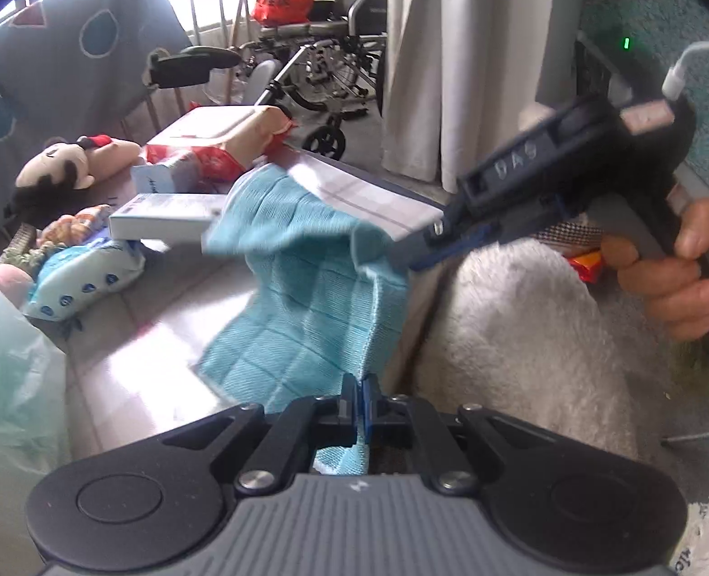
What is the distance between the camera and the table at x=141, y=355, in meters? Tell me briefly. From where the picture was taken, the table at x=141, y=355 is about 0.208m away.
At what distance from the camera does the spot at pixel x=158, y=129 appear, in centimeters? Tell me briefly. From the viewpoint of this photo, the spot at pixel x=158, y=129 is 127.1cm away.
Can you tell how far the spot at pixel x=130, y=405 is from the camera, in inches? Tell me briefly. The camera is separated from the spot at pixel x=130, y=405 by 7.2in.
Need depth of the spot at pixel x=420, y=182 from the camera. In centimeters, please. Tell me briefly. The z-distance from the camera to the spot at pixel x=420, y=182 is 107.2cm.
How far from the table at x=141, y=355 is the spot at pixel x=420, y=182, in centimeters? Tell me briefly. The table at x=141, y=355 lies at a distance from the spot at pixel x=420, y=182 of about 102.4cm.
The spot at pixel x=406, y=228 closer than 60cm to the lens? yes
